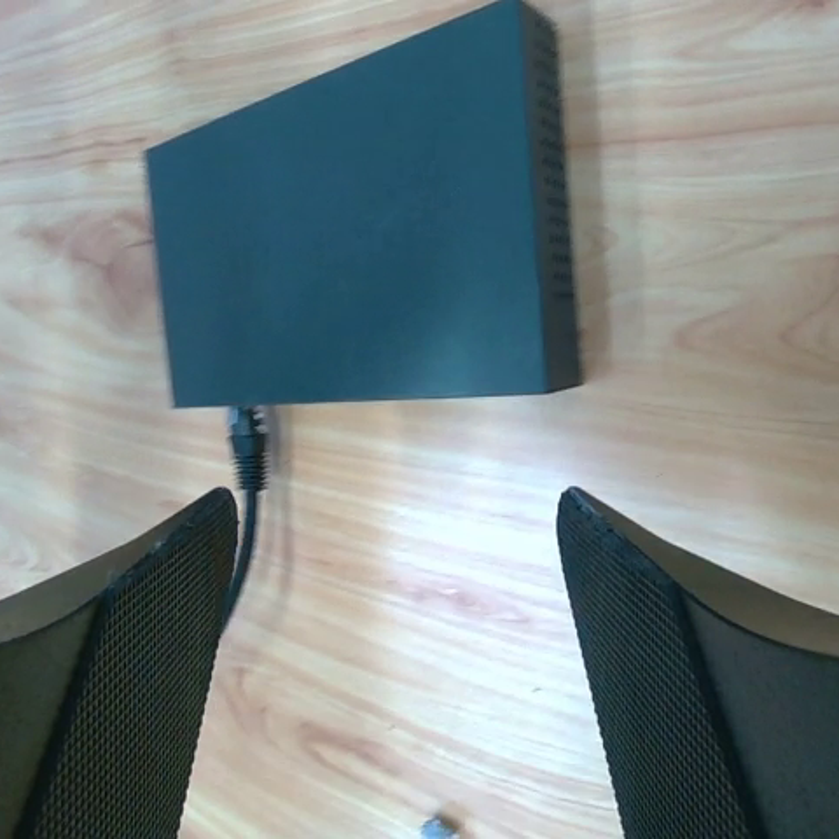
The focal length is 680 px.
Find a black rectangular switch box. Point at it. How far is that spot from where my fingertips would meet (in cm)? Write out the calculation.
Where the fingertips would meet: at (398, 509), depth ≈ 14.9 cm
Black rectangular switch box: at (362, 228), depth ≈ 20.0 cm
Ahead = object depth - fingertip depth = 20.0 - 14.9 = 5.1 cm
Right of the fingertips ≈ -1.1 cm
Down from the fingertips ≈ -7.6 cm
Straight-line distance = √(ahead² + right² + down²) = √(5.1² + (-1.1)² + (-7.6)²) = 9.2 cm
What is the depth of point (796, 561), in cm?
16.7
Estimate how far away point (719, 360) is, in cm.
17.1
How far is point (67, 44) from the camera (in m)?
0.319
